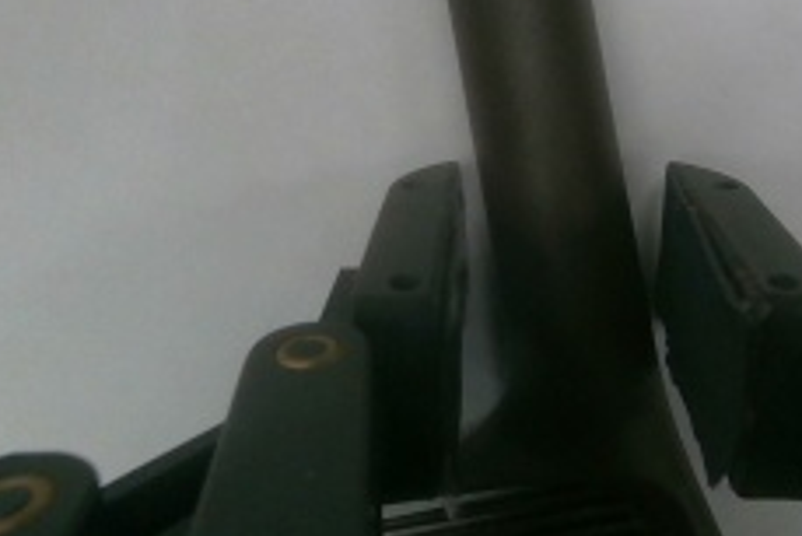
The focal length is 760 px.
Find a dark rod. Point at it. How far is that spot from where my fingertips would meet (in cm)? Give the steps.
Where the fingertips would meet: at (560, 226), depth ~ 11.2 cm
Dark rod: at (569, 299), depth ~ 8.1 cm
Forward = object depth - fingertip depth = 8.1 - 11.2 = -3.1 cm
Right of the fingertips ~ -0.2 cm
Down from the fingertips ~ 0.6 cm
Total distance = sqrt(forward**2 + right**2 + down**2) = sqrt((-3.1)**2 + (-0.2)**2 + 0.6**2) = 3.2 cm
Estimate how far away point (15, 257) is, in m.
0.11
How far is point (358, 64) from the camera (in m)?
0.11
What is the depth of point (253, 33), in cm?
10.9
